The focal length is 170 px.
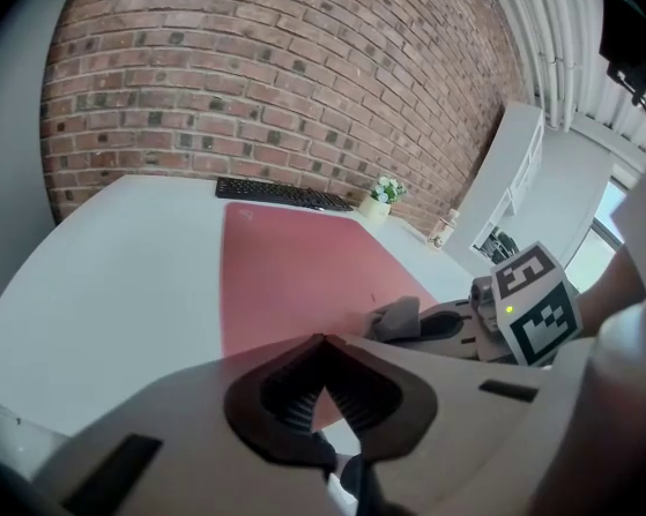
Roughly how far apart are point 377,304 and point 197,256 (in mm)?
286

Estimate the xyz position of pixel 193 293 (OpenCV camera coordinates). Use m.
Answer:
(-0.152, 0.043, 0.175)

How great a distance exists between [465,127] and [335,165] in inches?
35.49

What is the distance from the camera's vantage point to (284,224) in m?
0.382

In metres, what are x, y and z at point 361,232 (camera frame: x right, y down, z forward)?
(0.113, -0.075, 0.504)

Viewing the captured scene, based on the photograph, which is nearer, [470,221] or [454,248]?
[470,221]

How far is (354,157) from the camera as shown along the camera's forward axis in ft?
2.028

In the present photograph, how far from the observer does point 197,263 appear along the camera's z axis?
0.209 meters

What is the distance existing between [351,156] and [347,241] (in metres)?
0.408

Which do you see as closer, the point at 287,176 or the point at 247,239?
the point at 247,239

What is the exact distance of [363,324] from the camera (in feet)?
0.751

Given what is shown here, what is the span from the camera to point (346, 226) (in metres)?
0.496

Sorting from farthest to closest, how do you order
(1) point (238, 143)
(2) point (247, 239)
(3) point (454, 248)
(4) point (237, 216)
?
(3) point (454, 248) > (1) point (238, 143) > (4) point (237, 216) > (2) point (247, 239)

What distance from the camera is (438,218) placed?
3.872ft

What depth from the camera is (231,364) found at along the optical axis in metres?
0.070

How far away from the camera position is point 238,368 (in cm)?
6.7

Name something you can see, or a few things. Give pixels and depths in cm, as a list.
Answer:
- cloth (396, 316): 17.6 cm

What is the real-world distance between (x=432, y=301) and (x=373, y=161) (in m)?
0.603
